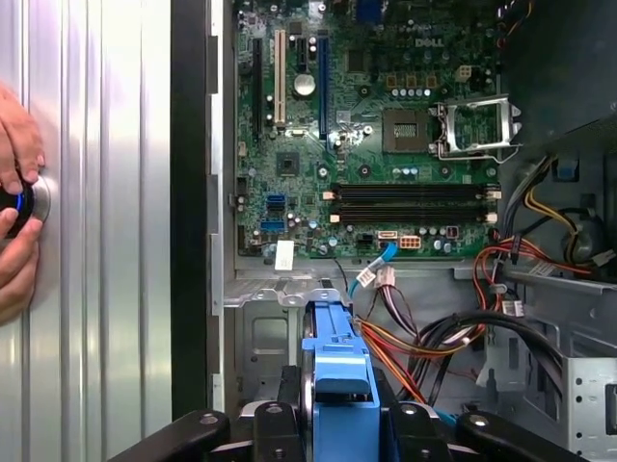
depth to the small round dark knob near (22, 202): 351 millimetres
point (49, 255) range from camera: 378 millimetres
point (505, 137) observed depth: 331 millimetres
